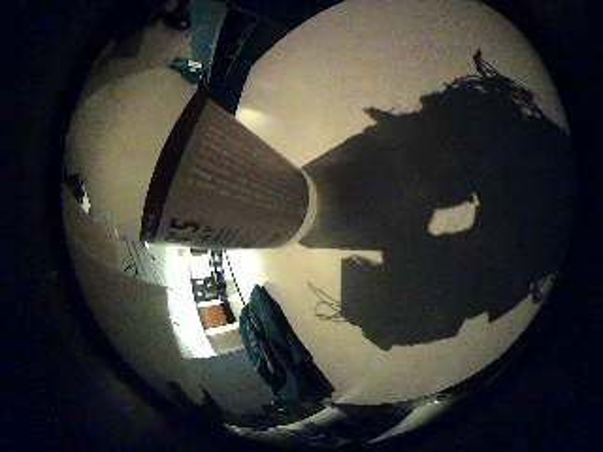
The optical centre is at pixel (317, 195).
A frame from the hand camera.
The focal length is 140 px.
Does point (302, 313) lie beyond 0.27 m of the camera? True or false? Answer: false
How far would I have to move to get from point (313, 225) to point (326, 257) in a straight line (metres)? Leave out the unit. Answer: 0.032
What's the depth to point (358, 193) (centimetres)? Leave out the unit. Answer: 10.1
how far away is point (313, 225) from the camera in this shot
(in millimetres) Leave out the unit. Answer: 134
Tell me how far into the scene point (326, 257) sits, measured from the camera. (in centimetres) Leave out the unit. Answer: 12.1
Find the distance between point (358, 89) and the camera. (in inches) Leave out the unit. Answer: 3.9
